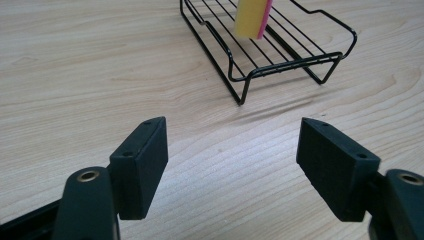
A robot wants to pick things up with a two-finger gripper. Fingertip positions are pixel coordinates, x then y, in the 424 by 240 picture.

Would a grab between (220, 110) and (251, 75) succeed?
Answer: Yes

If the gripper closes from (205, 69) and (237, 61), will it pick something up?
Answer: Yes

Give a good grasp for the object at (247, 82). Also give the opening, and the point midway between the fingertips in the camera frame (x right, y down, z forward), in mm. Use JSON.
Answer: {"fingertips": [[283, 73], [295, 95]], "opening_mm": 31, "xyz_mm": [78, -37, 219]}

